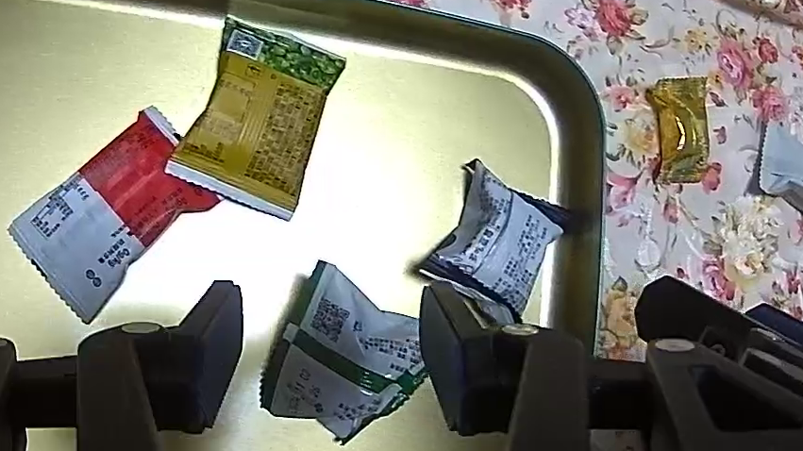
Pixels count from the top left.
<question>If the white-and-navy packet at pixel x=501, y=241 were stacked directly on top of the green-and-white packet at pixel x=345, y=363, which way would the white-and-navy packet at pixel x=501, y=241 have to shift sideways in the image: left or right?
(A) left
(B) right</question>
<answer>(A)</answer>
<question>For the quickest grab of the red-and-white packet at pixel x=105, y=212, should the gripper parked at the left or right edge of the picture be used?
(A) right
(B) left</question>
<answer>(B)</answer>
<question>In photo terms, if a rope tied to the yellow-and-green packet at pixel x=260, y=123 is pulled leftwards, does the yellow-and-green packet at pixel x=260, y=123 move away from the centre or toward the centre?
(A) toward the centre
(B) away from the centre</question>
<answer>(B)</answer>
<question>To avoid crossing, the arm entering from the image's left edge should take which object, the yellow-and-green packet at pixel x=260, y=123 or the white-and-navy packet at pixel x=501, y=241?
(A) the yellow-and-green packet
(B) the white-and-navy packet</question>
<answer>(A)</answer>
